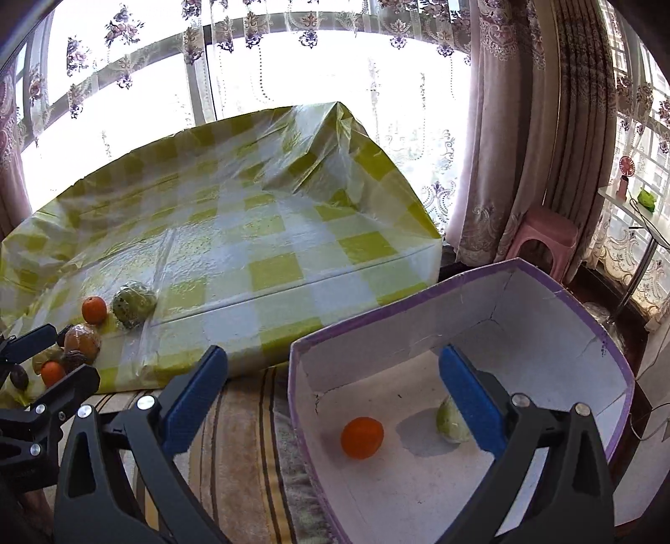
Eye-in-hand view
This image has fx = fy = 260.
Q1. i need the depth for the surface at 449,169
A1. 943 millimetres

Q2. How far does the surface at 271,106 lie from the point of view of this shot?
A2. 620 millimetres

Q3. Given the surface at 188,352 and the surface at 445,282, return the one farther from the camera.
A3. the surface at 445,282

